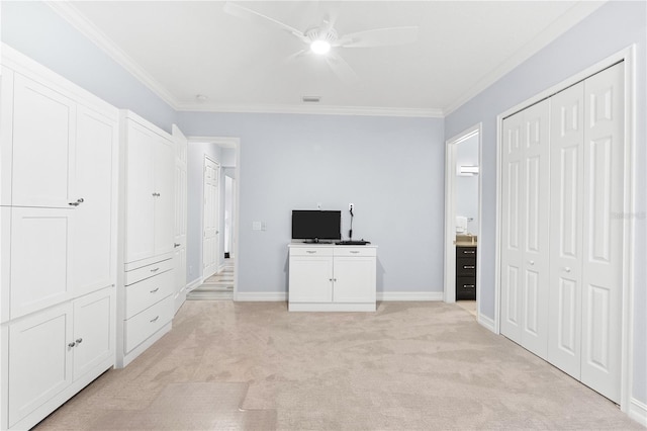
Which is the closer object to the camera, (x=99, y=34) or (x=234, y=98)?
(x=99, y=34)

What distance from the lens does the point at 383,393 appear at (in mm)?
2453

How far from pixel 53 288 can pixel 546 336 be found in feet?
12.4

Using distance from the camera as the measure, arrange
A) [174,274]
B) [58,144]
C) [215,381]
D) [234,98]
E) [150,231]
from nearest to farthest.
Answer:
[58,144] → [215,381] → [150,231] → [174,274] → [234,98]

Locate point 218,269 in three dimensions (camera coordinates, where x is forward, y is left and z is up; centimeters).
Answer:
(765, 236, -122)

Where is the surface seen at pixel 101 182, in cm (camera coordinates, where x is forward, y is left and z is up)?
(259, 169, 25)

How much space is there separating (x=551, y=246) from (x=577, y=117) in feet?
3.47

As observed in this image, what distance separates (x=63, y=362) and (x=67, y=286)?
0.48m

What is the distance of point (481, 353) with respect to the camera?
3.18 m

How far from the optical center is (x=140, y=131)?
3.05 metres

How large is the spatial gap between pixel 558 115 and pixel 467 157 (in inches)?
133

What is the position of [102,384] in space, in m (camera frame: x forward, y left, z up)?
(2.54, 1.65, -1.27)

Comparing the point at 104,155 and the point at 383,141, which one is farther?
the point at 383,141

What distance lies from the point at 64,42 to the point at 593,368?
4696 mm

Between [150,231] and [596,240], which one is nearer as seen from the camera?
[596,240]

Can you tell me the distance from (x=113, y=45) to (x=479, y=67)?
12.0 ft

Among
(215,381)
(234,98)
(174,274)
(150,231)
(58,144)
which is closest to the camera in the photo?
(58,144)

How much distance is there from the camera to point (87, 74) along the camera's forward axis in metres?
2.92

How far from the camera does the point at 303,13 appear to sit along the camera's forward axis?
2.65 meters

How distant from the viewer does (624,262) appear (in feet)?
7.18

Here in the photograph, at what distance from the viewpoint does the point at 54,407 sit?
212 cm

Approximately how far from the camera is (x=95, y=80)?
9.95 feet

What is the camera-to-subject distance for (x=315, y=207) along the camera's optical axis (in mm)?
5145
